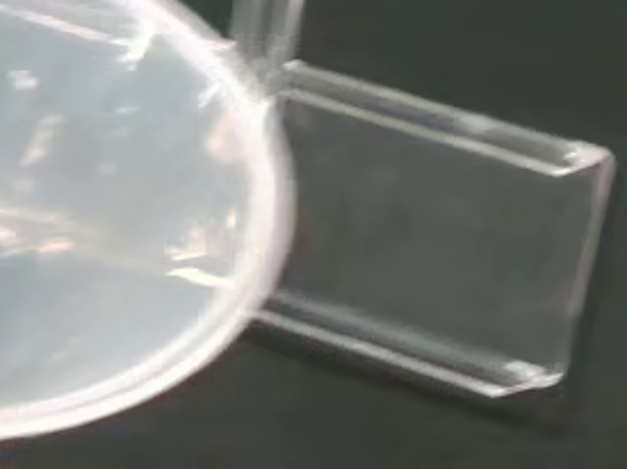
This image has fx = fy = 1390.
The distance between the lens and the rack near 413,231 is 39.9 cm.
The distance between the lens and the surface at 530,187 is 41.9 cm.
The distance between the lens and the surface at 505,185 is 41.8 cm.
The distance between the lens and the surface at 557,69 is 46.6 cm.
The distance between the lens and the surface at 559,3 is 49.3 cm.
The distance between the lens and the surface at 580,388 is 36.9 cm.
